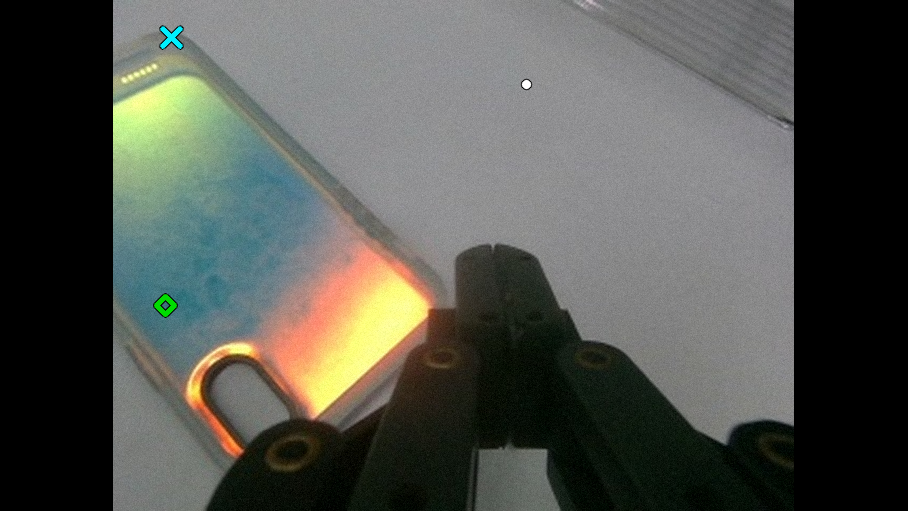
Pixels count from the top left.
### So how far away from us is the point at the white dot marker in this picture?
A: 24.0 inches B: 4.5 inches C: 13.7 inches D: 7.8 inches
D: 7.8 inches

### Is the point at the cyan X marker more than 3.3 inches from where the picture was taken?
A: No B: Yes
B: Yes

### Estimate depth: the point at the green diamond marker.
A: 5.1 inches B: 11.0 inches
A: 5.1 inches

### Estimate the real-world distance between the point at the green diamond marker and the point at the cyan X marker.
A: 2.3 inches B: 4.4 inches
B: 4.4 inches

